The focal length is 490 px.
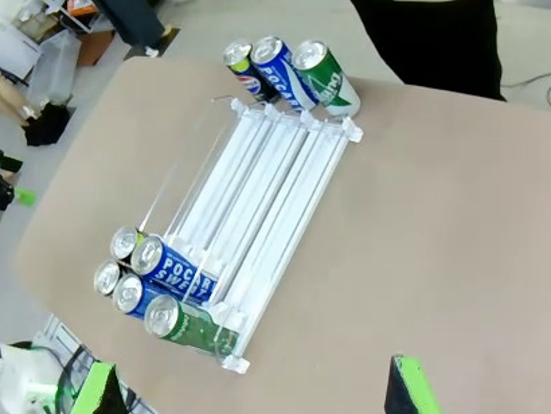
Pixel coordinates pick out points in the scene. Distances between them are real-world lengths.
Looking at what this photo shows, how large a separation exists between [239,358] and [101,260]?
0.380m

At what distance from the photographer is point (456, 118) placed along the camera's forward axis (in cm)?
62.8

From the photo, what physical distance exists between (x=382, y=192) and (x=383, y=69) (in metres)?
1.374

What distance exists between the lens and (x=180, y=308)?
555mm

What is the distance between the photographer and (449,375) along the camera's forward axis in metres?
0.502

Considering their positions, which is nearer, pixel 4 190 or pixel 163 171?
pixel 4 190

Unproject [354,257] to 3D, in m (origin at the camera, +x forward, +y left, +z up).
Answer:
(0.623, -0.101, -0.064)

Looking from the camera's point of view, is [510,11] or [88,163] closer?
[88,163]

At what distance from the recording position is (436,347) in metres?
0.523

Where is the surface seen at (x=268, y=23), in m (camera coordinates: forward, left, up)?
(2.364, 0.035, 0.926)

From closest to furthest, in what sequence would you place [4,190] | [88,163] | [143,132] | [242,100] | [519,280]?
[519,280] → [4,190] → [242,100] → [143,132] → [88,163]

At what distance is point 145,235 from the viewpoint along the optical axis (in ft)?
2.208

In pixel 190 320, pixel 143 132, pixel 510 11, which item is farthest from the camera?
pixel 510 11

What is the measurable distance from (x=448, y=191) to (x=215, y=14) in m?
2.392

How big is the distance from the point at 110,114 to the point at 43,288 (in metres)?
0.417

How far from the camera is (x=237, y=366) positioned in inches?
24.67

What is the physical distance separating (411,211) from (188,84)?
55.5 cm

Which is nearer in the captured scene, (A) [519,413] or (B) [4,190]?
(A) [519,413]

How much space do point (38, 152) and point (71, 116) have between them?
0.338 metres

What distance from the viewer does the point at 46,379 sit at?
0.962 m

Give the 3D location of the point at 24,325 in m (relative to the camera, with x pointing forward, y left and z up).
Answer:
(2.373, 1.359, -0.642)

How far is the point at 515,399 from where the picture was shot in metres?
0.453

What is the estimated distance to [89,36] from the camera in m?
3.369
